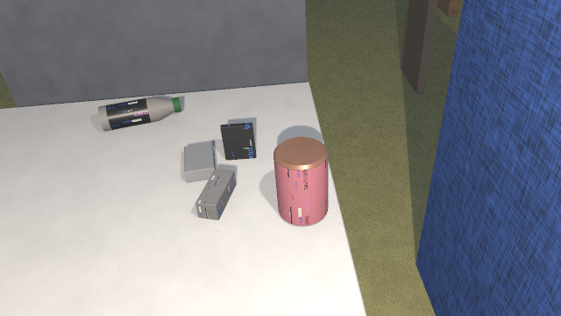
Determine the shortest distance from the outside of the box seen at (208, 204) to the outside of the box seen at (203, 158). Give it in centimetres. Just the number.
1.2
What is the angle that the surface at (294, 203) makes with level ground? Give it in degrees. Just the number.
90
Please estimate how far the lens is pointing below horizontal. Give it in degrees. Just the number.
37
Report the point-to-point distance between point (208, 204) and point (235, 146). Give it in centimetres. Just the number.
14.7
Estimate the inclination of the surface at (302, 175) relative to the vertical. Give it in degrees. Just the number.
0
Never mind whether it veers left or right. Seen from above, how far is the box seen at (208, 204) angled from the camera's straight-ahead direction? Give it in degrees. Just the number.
17
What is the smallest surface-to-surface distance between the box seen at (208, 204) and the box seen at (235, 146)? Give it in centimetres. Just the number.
6.0
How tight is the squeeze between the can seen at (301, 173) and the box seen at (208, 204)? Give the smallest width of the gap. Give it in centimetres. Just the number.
8.1
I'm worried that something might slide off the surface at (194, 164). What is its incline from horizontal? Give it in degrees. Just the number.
0
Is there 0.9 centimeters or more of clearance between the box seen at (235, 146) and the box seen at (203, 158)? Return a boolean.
True
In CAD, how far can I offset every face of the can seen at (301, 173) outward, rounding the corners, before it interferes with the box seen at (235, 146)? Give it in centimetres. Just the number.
11.8
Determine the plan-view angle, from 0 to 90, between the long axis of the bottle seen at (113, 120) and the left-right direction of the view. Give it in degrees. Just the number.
15
